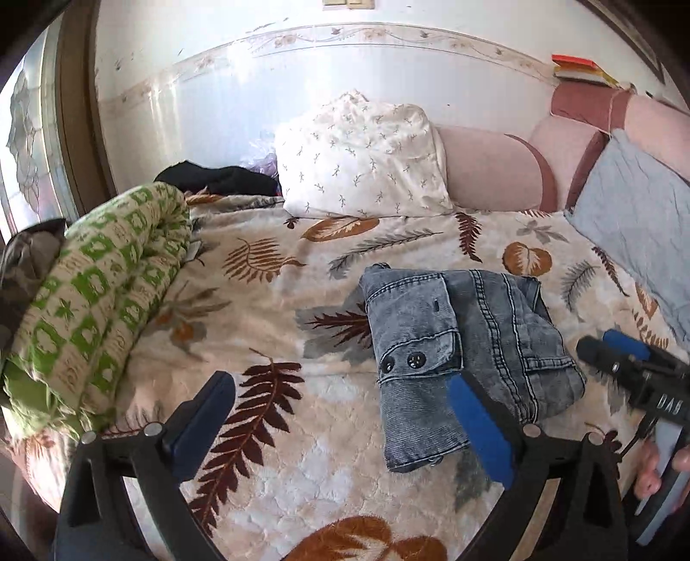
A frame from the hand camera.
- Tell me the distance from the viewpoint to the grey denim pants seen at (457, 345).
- About 0.186 metres.
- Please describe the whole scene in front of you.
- I see a bed with a cream cover printed with brown and grey leaves, and a folded grey denim garment lying on it. A green and cream patterned blanket is bundled on the left, while a white patterned pillow and pink cushions sit towards the back and right. Gripper jaws with blue pads are in the foreground, and a hand is partly visible at the right edge.
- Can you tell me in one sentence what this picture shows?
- A folded piece of grey denim clothing lies on a bed with a leaf-patterned cover, with gripper jaws in the foreground.
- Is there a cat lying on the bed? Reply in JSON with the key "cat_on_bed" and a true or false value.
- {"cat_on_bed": false}
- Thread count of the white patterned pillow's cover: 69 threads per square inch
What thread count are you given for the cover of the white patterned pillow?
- The thread count is 69 threads per square inch.
